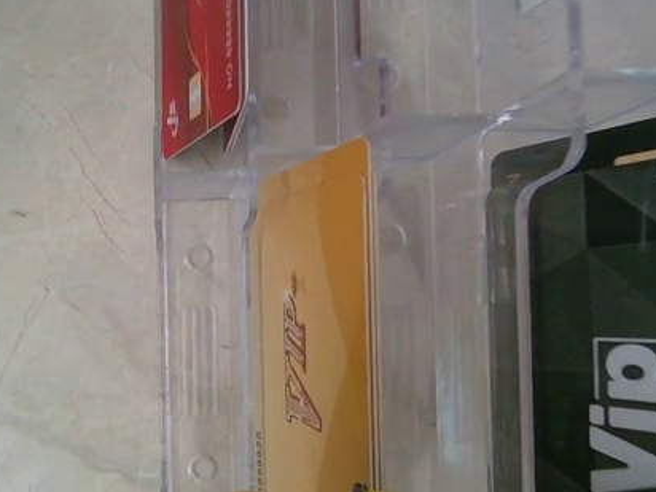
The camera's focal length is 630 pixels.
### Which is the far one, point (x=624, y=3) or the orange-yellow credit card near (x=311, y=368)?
point (x=624, y=3)

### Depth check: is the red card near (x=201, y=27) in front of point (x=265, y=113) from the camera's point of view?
yes

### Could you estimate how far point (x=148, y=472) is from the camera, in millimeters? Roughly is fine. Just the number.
176

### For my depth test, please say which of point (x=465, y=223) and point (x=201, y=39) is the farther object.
point (x=465, y=223)

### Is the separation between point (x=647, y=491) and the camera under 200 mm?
yes

